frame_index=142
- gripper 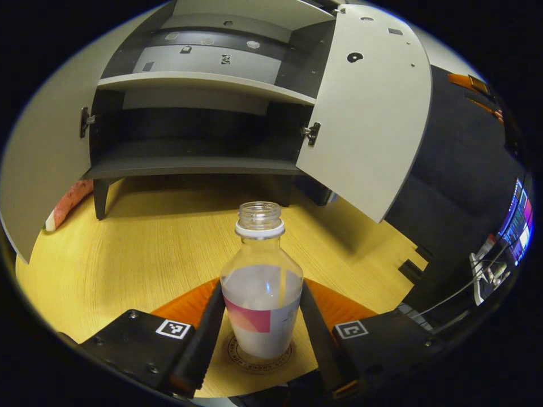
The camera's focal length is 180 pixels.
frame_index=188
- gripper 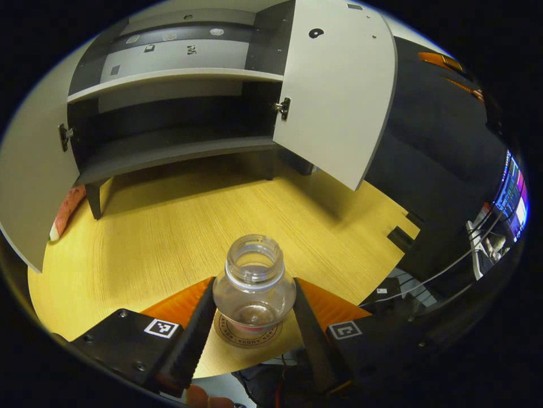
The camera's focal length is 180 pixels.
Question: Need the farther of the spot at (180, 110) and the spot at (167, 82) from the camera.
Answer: the spot at (180, 110)

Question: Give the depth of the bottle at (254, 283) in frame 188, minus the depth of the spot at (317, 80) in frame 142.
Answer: -9.6 in

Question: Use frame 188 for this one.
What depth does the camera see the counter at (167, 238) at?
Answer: approximately 10.9 in

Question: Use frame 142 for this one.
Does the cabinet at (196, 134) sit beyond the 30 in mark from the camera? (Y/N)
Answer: N

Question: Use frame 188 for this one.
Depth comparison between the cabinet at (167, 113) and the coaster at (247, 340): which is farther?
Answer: the cabinet

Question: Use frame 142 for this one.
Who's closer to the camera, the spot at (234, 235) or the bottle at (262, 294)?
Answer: the bottle at (262, 294)

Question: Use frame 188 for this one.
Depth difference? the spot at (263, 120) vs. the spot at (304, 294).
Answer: approximately 12.5 in

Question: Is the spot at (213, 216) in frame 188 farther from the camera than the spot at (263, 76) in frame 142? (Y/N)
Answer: N

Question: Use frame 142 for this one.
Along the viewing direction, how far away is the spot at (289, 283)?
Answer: approximately 4.2 in

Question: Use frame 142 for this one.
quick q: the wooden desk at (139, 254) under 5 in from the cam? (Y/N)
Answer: N

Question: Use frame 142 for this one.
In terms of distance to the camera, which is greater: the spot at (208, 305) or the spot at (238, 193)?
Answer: the spot at (238, 193)

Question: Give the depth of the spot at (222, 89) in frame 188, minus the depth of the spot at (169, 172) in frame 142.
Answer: 7.0 in

